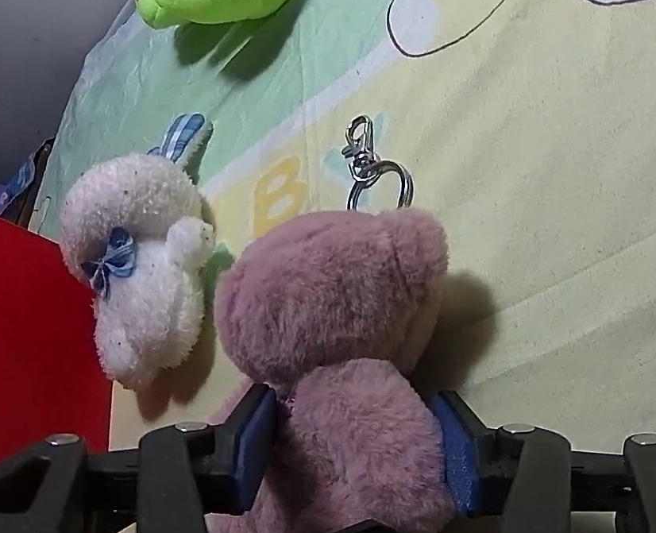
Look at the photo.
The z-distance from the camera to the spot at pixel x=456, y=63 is 22.0 cm.
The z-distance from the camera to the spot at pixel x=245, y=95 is 33.4 cm.
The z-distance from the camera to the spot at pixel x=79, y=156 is 54.2 cm.
